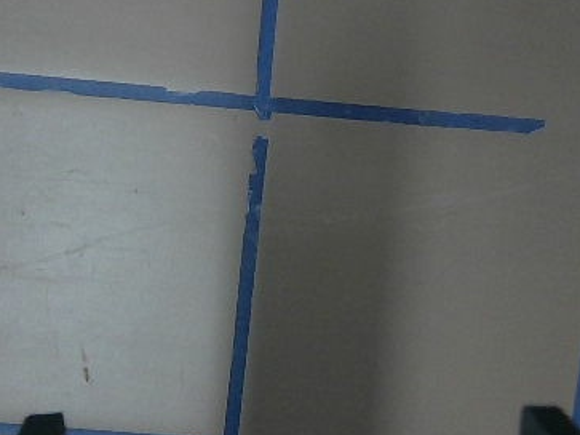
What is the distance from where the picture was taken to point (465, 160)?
50.0cm

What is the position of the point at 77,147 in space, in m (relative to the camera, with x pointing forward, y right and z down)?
(0.474, -0.139, -0.045)

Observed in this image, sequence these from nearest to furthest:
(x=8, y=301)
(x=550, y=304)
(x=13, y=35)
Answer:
(x=13, y=35), (x=8, y=301), (x=550, y=304)

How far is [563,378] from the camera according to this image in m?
0.54

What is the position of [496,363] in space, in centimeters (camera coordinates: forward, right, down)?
(53.3, 14.1, 10.0)

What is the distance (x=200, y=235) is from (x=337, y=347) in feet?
0.40

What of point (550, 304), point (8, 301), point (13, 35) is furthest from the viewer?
point (550, 304)

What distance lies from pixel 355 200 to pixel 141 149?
0.478 ft

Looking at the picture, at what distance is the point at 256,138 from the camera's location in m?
0.48

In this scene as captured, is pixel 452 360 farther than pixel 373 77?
Yes

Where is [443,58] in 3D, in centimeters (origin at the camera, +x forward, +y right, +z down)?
(48.3, 9.9, -10.3)

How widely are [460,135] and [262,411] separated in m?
0.23

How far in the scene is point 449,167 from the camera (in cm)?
49.9

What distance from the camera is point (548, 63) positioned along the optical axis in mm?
491

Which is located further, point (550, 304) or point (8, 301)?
point (550, 304)

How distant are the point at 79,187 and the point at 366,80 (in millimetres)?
201

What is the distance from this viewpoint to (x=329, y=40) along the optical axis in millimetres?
474

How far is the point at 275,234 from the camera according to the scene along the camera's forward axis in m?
0.50

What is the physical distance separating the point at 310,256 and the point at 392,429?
0.451ft

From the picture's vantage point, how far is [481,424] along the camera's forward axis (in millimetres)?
542

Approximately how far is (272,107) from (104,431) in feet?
0.82

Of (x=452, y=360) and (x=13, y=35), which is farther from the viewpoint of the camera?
(x=452, y=360)

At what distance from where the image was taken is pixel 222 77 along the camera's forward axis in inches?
18.60
